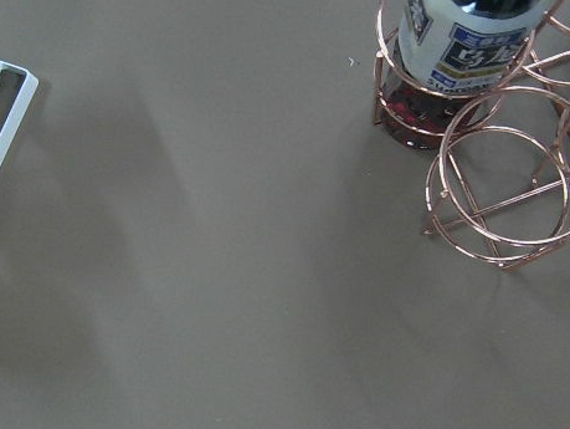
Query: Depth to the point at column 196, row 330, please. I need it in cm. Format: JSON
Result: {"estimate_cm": 41.1}
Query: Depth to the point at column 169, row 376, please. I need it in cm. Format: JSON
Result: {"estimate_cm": 40.6}
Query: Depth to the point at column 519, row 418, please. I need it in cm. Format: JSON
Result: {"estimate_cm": 37.2}
